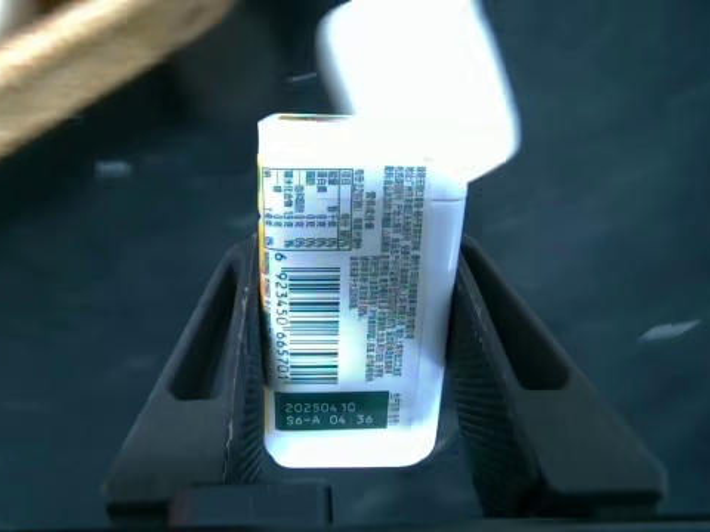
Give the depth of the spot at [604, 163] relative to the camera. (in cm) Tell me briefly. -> From where the picture was taken, the spot at [604, 163] is about 26.9cm away.
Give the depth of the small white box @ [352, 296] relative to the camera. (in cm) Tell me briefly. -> From where the picture was taken, the small white box @ [352, 296] is about 9.9cm away.
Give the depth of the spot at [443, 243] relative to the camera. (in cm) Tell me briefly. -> From where the picture was taken, the spot at [443, 243] is about 9.8cm away.
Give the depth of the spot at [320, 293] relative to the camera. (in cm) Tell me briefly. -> From where the picture was taken, the spot at [320, 293] is about 9.7cm away.
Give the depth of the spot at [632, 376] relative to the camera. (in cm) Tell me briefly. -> From where the picture was taken, the spot at [632, 376] is about 30.0cm away.
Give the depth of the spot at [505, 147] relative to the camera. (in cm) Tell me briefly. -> From where the picture was taken, the spot at [505, 147] is about 21.9cm away.
